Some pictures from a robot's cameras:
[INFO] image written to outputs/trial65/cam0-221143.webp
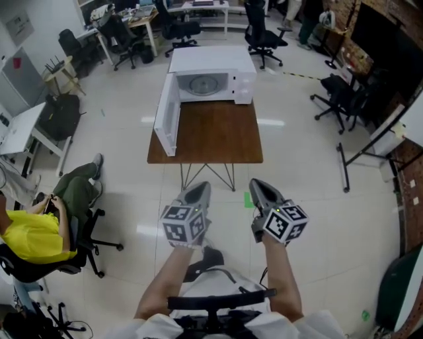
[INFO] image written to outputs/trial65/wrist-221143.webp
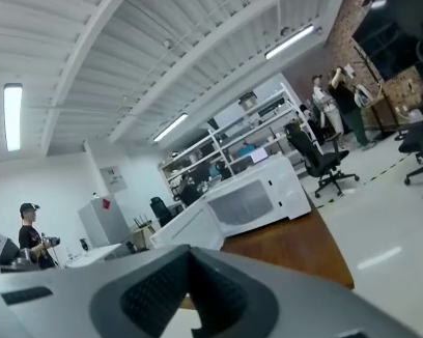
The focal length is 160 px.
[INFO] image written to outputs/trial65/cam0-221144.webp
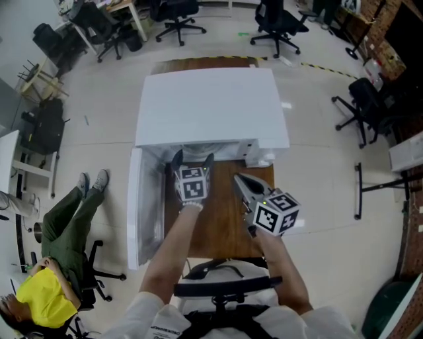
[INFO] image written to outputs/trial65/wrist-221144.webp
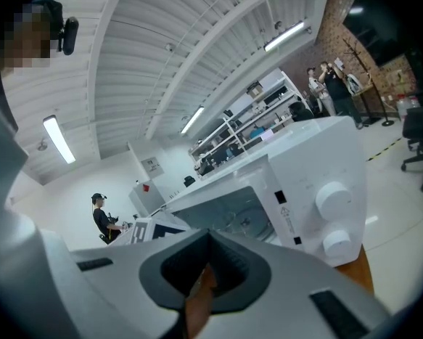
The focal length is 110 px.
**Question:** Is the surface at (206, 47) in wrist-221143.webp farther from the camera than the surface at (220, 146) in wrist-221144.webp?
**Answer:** no

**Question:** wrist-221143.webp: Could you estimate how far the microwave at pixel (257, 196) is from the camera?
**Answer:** roughly 0.74 meters

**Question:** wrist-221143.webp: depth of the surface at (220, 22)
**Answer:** roughly 1.80 meters

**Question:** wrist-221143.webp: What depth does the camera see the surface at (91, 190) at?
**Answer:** roughly 2.53 meters

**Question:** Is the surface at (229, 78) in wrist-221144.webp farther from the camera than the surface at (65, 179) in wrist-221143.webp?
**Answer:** yes

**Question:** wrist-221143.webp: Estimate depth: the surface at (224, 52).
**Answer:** roughly 2.58 meters

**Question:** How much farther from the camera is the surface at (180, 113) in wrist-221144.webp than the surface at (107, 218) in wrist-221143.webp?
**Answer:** 0.89 meters

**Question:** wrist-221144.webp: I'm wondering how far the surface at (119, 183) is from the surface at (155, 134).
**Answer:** roughly 1.86 meters

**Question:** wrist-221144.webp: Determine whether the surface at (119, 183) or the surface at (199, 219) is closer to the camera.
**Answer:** the surface at (199, 219)

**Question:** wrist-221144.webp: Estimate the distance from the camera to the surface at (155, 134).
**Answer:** roughly 3.22 meters

